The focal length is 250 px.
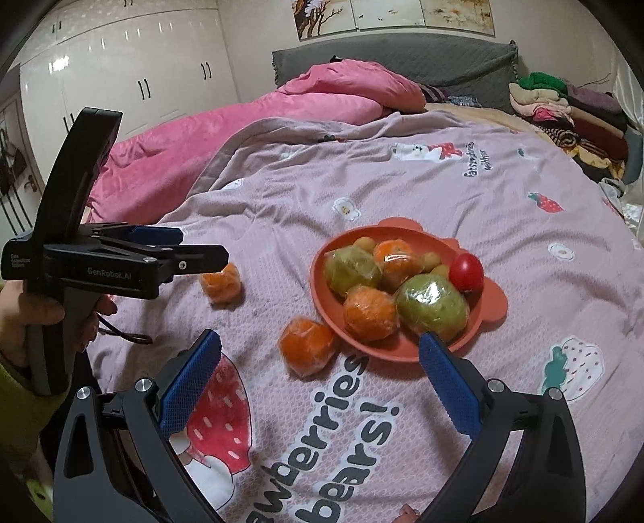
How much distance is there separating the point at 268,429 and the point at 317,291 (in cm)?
11.0

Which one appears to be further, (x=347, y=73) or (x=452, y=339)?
(x=347, y=73)

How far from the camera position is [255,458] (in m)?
0.117

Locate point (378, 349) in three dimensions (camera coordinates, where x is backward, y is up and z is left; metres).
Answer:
(-0.163, -0.059, -0.042)

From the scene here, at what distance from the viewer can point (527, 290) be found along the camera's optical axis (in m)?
0.154

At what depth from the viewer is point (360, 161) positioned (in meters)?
0.404

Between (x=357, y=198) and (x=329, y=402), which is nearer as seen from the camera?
(x=329, y=402)

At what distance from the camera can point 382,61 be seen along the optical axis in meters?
1.399

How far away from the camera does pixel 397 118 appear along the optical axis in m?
0.515

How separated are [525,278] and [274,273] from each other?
0.240 metres

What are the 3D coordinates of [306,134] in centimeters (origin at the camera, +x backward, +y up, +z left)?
(-46.8, 27.4, 2.7)

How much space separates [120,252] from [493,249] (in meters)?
0.298

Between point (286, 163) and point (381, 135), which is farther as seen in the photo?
point (381, 135)

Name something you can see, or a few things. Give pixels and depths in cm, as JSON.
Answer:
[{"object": "plate", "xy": [489, 300], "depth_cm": 15.0}]

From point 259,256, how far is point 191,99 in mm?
2613

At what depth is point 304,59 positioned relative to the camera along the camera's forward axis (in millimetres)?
1611

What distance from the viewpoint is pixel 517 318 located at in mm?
140

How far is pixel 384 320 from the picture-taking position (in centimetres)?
15.6
